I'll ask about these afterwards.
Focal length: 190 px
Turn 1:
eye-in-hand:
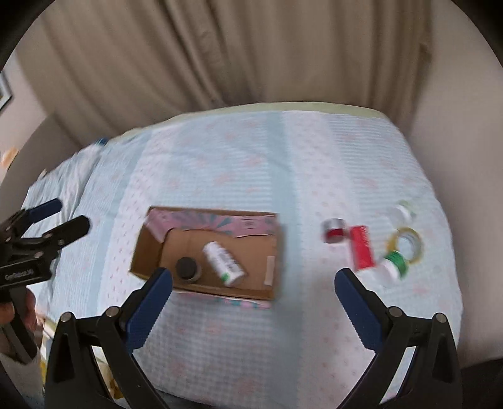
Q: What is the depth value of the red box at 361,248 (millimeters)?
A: 398 millimetres
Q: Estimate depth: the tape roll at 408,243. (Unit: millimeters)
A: 397 millimetres
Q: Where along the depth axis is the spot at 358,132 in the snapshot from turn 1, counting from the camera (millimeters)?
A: 632 millimetres
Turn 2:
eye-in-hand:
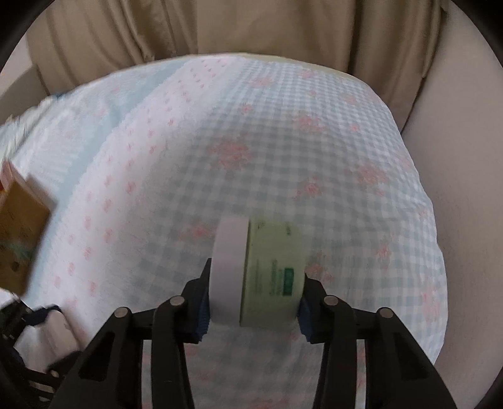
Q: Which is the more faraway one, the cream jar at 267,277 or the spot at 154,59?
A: the spot at 154,59
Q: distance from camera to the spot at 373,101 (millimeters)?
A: 348 millimetres
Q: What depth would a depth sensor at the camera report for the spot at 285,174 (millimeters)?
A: 217 millimetres
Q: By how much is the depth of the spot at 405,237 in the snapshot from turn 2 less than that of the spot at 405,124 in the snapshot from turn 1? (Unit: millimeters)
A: 568 millimetres
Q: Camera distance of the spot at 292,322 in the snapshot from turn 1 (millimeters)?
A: 367 millimetres
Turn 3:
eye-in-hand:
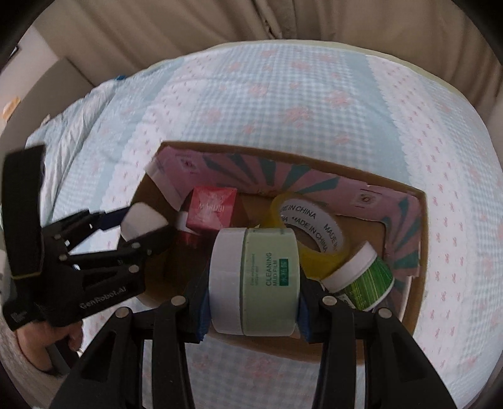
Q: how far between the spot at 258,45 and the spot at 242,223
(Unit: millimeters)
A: 637 millimetres
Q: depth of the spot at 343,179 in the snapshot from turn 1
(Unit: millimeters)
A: 534 millimetres
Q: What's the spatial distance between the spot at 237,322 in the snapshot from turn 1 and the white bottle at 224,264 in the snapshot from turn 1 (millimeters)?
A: 142 millimetres
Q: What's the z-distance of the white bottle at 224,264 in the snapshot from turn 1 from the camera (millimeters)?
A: 414 millimetres
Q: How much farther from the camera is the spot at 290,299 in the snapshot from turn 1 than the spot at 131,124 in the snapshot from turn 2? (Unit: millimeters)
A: 118 millimetres
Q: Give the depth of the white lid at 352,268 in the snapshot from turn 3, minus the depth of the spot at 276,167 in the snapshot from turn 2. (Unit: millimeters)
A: -50 millimetres
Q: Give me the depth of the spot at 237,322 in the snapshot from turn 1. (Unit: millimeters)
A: 382 millimetres
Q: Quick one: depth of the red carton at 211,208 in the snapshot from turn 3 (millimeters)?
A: 187 millimetres
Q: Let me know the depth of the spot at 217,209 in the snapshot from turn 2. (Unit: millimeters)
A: 194 millimetres
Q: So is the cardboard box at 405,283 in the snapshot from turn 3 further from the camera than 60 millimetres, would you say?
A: yes
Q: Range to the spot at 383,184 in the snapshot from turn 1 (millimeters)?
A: 504 millimetres
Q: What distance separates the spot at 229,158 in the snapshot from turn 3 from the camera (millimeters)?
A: 214 millimetres
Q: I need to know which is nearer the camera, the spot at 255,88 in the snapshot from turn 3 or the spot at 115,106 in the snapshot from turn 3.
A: the spot at 255,88 in the snapshot from turn 3
